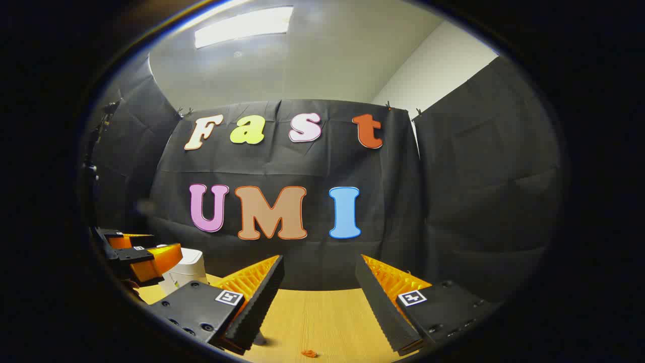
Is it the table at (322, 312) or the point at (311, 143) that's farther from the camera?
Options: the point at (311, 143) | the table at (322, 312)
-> the point at (311, 143)
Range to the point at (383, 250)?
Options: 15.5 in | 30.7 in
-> 30.7 in
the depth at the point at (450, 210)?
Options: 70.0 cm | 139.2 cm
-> 70.0 cm
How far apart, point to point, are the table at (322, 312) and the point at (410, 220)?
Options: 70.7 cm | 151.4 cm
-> 70.7 cm
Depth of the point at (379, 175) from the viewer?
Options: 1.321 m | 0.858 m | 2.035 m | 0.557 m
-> 0.858 m
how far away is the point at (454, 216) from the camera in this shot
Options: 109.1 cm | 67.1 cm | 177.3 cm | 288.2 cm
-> 67.1 cm
